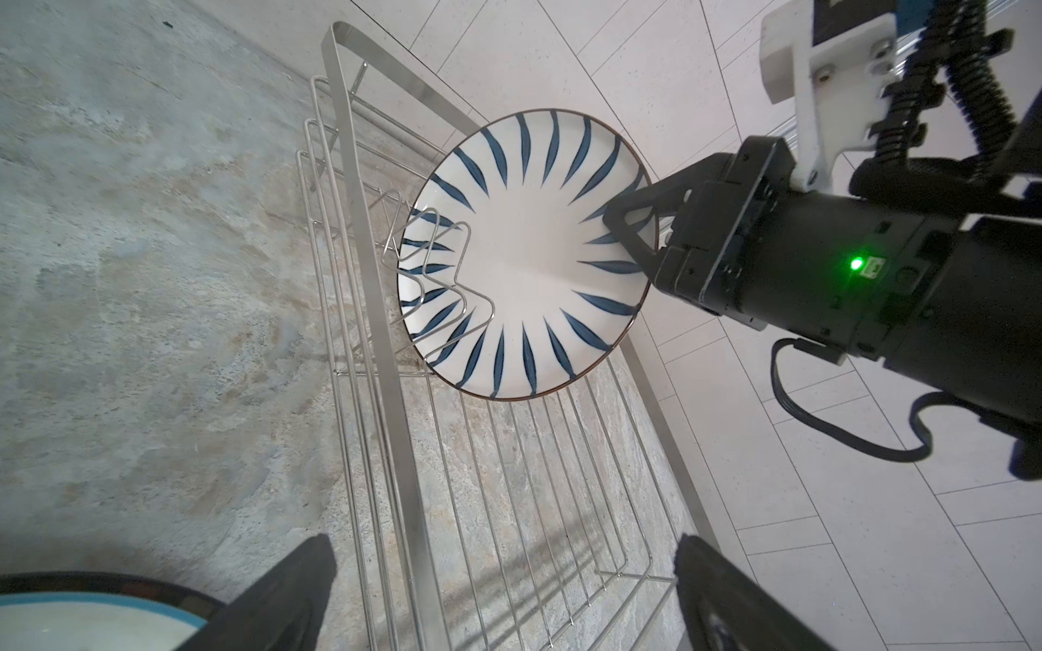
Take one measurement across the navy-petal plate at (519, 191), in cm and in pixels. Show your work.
Real size ≈ 19.8 cm
Edges: (522, 113), (524, 398)
Size in pixels = √((524 − 522)² + (398 − 113)²) = 285 px
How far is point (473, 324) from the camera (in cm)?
27.8
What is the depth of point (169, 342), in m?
0.19
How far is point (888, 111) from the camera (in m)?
0.15
